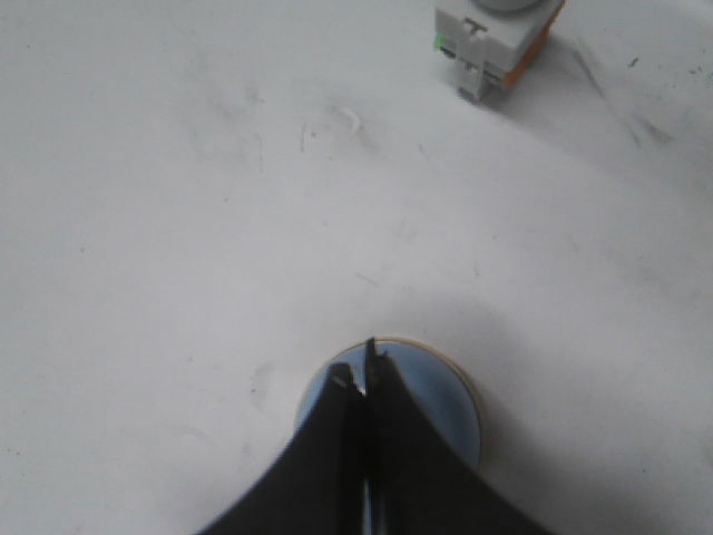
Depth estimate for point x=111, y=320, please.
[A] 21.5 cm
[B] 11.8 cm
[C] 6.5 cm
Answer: [A]
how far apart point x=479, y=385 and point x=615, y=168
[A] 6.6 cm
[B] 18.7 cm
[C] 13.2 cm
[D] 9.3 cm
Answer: [D]
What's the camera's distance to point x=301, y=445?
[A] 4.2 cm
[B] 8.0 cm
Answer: [B]
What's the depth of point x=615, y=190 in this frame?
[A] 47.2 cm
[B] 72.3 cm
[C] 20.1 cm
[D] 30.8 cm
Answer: [C]
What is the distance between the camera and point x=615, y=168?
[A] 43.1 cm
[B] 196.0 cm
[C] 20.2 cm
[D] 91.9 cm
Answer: [C]
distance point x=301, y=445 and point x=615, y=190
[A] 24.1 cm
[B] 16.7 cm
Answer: [B]
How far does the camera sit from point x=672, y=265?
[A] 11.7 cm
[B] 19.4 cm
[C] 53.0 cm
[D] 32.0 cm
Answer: [B]
